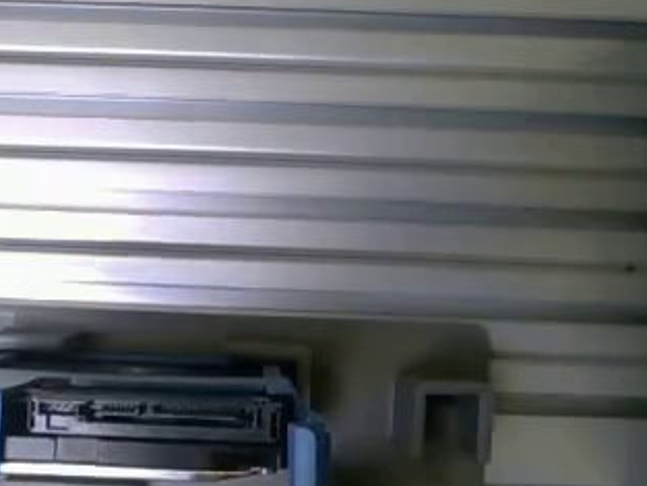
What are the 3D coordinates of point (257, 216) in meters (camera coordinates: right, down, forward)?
(-0.029, -0.011, 0.350)

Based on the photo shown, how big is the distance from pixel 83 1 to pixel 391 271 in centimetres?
17.7

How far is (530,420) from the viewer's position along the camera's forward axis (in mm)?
354

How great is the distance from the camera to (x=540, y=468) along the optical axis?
1.159 ft

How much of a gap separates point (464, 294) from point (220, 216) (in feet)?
0.36

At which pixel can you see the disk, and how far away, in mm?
[156, 416], 198 mm

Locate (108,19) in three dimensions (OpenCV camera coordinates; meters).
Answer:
(-0.093, -0.096, 0.354)

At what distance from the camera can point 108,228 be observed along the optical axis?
1.137 ft

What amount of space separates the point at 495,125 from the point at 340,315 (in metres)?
0.10

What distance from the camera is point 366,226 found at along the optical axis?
35.4 centimetres

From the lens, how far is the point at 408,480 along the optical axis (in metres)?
0.34

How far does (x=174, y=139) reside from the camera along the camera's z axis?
35.1 cm

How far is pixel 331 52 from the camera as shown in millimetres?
359

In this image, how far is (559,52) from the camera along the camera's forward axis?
1.215 feet

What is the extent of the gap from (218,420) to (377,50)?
210mm
